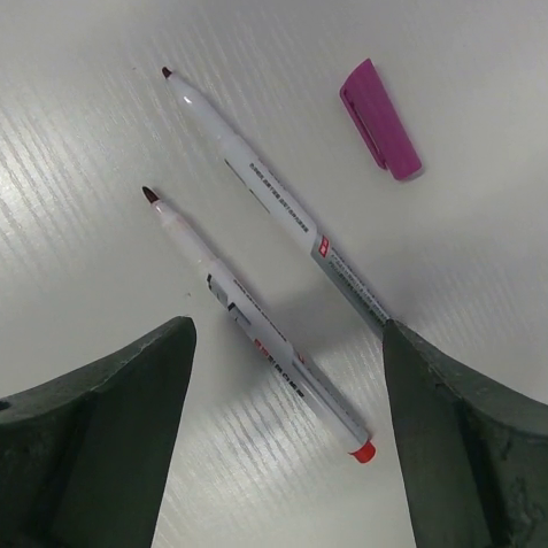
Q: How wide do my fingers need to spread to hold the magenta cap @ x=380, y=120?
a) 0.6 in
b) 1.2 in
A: a
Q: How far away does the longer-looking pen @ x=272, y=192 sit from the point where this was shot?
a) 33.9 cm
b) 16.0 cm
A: b
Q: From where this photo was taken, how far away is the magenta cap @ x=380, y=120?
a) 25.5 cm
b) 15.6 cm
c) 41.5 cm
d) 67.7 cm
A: b
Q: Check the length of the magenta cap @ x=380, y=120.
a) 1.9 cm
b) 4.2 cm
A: b
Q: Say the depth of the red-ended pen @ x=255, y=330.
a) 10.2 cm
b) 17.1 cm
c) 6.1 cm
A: b
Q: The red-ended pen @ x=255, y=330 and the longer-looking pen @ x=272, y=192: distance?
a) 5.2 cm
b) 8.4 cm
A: a
